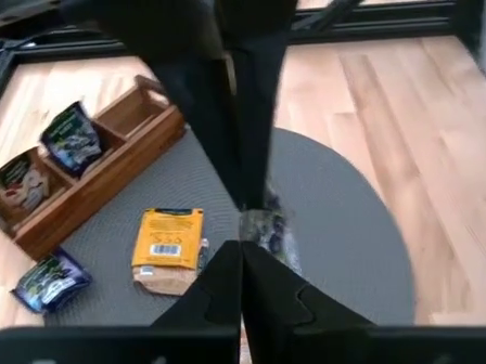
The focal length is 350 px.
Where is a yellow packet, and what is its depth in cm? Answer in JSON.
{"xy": [169, 235], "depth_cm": 37.1}
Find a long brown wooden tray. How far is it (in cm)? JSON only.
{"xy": [103, 179], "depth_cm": 38.8}
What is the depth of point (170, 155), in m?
0.449
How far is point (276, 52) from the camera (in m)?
0.096
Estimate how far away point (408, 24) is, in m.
0.553
